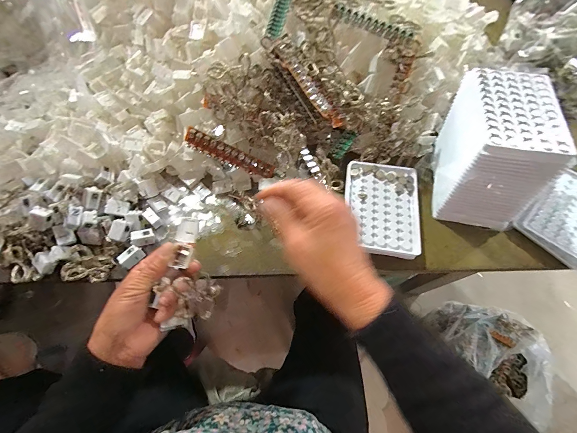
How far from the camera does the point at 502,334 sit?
2.740 ft

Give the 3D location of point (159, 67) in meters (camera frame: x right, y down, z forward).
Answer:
(-0.182, -0.211, 0.372)

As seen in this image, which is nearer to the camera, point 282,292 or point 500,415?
point 500,415

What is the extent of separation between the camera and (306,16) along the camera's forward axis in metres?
0.37

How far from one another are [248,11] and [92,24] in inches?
9.26

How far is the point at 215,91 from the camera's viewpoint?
0.33 metres

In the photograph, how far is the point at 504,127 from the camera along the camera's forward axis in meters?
0.28

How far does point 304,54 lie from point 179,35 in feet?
0.58

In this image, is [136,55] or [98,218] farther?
[136,55]

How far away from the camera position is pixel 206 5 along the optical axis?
376 mm

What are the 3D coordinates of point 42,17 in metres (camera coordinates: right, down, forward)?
(-0.371, -0.300, 0.397)

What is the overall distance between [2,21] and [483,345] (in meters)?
1.34

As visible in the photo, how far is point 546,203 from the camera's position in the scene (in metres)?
0.37

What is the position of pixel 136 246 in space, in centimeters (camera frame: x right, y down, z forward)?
(-19.5, 3.9, 33.9)

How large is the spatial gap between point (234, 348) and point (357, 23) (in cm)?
99.1

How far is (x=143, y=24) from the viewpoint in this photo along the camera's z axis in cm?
38.0

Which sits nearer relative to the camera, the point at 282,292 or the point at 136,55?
the point at 136,55

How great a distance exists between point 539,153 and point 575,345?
1.14 metres

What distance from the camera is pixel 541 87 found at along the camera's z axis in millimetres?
305

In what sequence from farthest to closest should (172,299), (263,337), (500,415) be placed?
1. (263,337)
2. (172,299)
3. (500,415)

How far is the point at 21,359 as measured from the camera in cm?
82.6

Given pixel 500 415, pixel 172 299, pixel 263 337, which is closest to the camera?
pixel 500 415

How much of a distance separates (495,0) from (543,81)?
48.6cm
